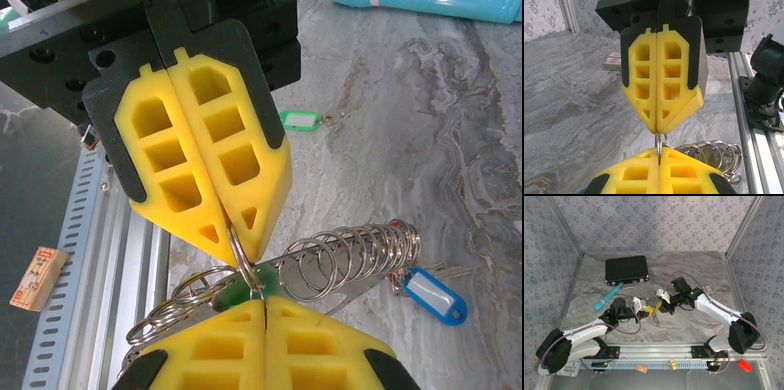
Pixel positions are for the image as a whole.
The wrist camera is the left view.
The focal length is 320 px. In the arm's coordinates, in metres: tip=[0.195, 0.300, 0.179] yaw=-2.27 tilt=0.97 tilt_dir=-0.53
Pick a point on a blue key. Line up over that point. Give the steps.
Blue key: pixel (432, 297)
Going straight down, the gripper lands at: (319, 348)
Gap right in the picture ≈ 0.078 m
Gap up in the picture ≈ 0.027 m
Picture right, in the arm's axes = (cos(yaw), sin(yaw)) = (cos(-2.27), sin(-2.27)) = (-0.644, -0.765)
Picture up, in the arm's axes = (-sin(yaw), cos(yaw)) = (0.765, -0.644)
Move = gap right × picture right + gap up × picture up = 0.078 × (-0.644, -0.765) + 0.027 × (0.765, -0.644) = (-0.030, -0.077) m
Target = tip + move = (0.195, 0.300) + (-0.030, -0.077) = (0.165, 0.223) m
Length of the move = √((-0.030)² + (-0.077)²) = 0.083 m
Lined up to begin with (within 0.02 m)? 0.083 ≥ 0.02, so no
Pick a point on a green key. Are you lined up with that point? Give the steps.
Green key: pixel (299, 120)
Going straight down, the gripper lands at: (319, 348)
Gap right in the picture ≈ 0.000 m
Gap up in the picture ≈ 0.213 m
Picture right, in the arm's axes = (cos(yaw), sin(yaw)) = (cos(-2.27), sin(-2.27)) = (-0.644, -0.765)
Picture up, in the arm's axes = (-sin(yaw), cos(yaw)) = (0.765, -0.644)
Move = gap right × picture right + gap up × picture up = 0.000 × (-0.644, -0.765) + 0.213 × (0.765, -0.644) = (0.163, -0.137) m
Target = tip + move = (0.195, 0.300) + (0.163, -0.137) = (0.358, 0.163) m
Length of the move = √(0.163² + (-0.137)²) = 0.213 m
Lined up (within 0.02 m)? 0.213 ≥ 0.02, so no
